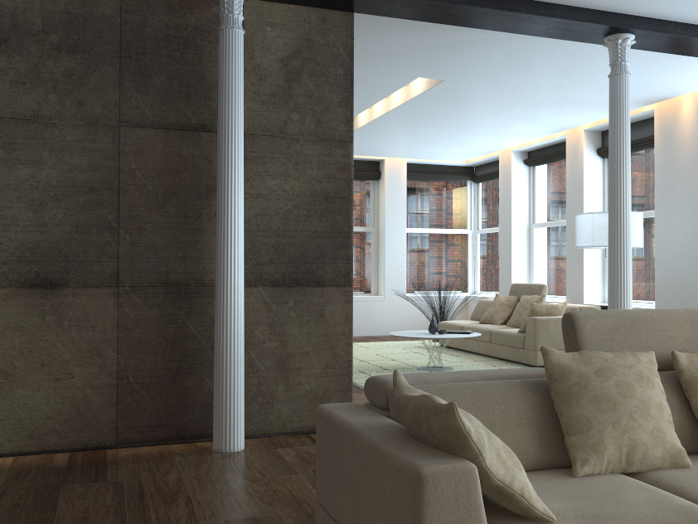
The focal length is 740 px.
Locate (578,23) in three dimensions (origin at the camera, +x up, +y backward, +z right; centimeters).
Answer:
(172, -524, 165)

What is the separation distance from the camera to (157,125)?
4.70 m

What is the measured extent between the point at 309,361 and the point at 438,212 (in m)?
8.51

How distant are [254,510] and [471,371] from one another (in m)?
1.25

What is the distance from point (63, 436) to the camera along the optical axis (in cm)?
451

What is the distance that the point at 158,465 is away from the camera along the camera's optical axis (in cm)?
421

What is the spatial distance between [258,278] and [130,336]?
0.88 m

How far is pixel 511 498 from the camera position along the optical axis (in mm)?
2053

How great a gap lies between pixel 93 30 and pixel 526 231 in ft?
27.2

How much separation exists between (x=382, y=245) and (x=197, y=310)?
26.0 ft

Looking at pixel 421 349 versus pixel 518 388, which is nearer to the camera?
pixel 518 388

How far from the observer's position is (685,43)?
5665 millimetres

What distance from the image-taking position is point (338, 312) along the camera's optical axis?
506cm

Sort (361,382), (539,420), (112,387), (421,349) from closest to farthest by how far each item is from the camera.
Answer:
(539,420), (112,387), (361,382), (421,349)

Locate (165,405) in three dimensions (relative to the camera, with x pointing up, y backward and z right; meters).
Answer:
(-0.90, -4.70, -1.16)

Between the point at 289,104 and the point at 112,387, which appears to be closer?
the point at 112,387

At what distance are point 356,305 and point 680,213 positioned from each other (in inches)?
223

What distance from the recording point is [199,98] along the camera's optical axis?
4.78m

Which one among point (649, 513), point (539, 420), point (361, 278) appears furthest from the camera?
point (361, 278)

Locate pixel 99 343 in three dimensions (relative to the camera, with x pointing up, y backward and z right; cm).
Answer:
(-50, -458, -153)

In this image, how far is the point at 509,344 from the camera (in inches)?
342

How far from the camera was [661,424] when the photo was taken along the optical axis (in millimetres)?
2663
